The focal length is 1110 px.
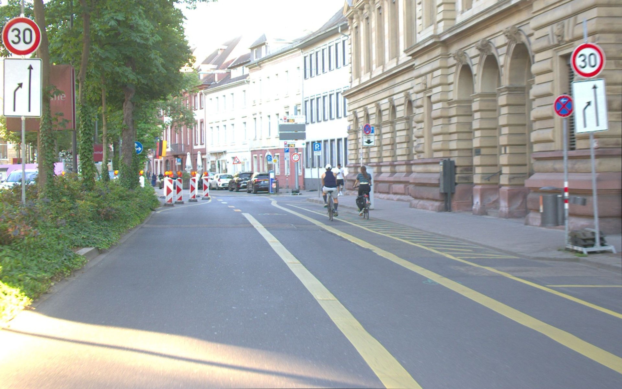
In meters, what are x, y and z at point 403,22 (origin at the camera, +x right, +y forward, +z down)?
(4.26, 50.16, -7.52)

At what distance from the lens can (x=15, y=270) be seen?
39.1ft

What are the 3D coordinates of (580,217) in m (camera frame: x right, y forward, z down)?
(5.92, 24.17, 0.58)

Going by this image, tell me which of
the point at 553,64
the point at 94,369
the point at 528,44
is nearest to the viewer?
the point at 94,369

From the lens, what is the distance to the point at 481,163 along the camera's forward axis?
117 ft

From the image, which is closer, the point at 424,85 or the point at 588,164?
the point at 588,164

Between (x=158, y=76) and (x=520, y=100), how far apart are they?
40.5 feet

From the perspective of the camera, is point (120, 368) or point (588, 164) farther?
point (588, 164)

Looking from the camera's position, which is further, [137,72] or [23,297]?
[137,72]

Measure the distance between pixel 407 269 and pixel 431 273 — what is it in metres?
0.70

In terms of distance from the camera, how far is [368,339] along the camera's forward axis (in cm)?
990

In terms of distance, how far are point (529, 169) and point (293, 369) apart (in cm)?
2260

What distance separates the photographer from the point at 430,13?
1571 inches

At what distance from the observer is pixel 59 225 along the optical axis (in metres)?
16.0

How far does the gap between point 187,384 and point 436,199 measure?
30979 millimetres

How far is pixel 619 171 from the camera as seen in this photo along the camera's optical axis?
22.8 m

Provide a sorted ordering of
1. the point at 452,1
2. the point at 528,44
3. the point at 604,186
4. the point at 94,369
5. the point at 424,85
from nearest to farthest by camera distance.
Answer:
the point at 94,369 → the point at 604,186 → the point at 528,44 → the point at 452,1 → the point at 424,85

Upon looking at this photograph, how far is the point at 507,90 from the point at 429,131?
736 cm

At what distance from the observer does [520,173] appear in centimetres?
3010

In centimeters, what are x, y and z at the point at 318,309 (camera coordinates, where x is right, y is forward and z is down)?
(11, 1184, 126)

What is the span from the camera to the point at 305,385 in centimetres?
786

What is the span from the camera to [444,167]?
37.6 meters

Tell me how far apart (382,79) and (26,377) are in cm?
4567
